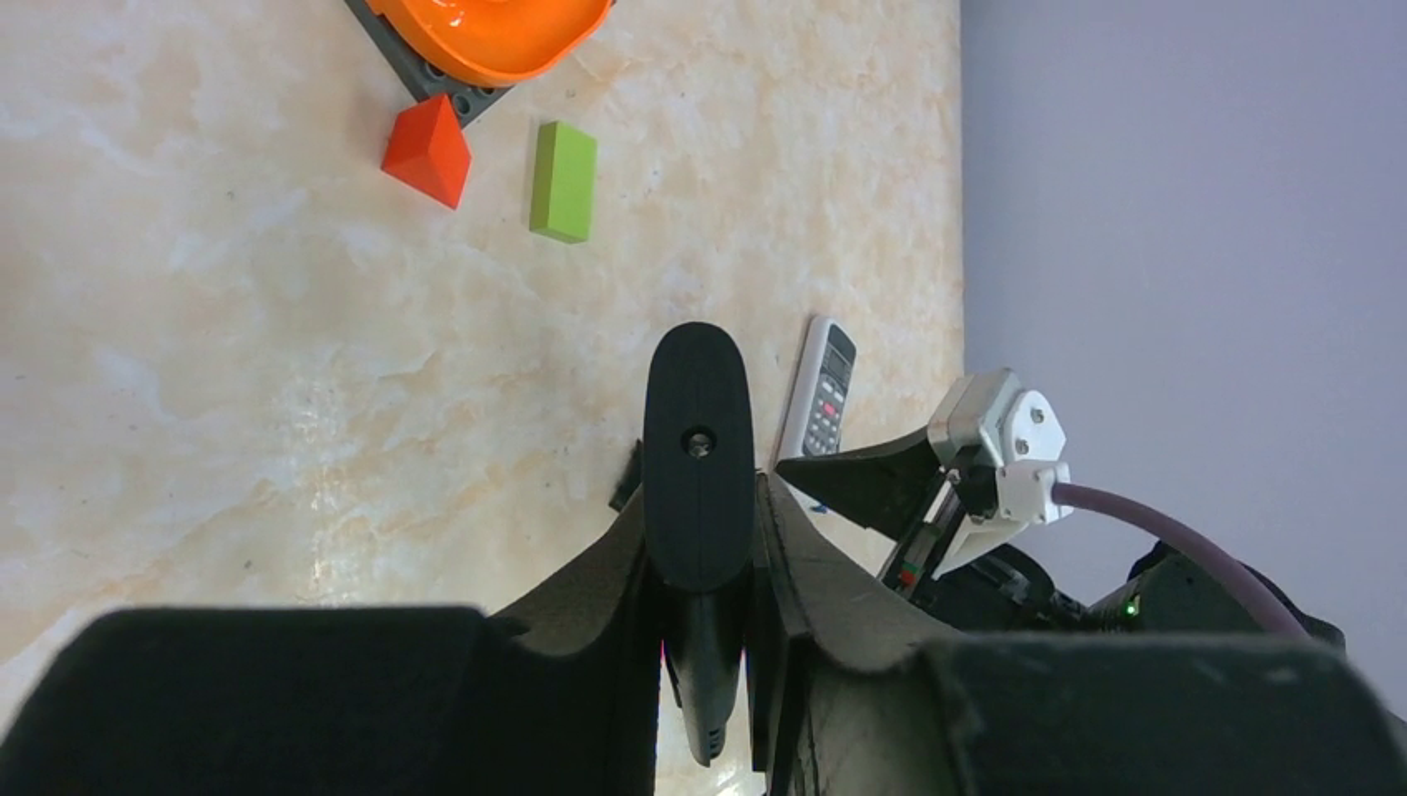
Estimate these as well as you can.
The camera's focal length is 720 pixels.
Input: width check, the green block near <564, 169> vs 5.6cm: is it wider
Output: No
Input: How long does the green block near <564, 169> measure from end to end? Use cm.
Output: 5.4cm
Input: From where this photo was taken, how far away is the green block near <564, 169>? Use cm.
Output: 32.9cm
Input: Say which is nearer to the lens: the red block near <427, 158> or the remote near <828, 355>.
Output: The red block
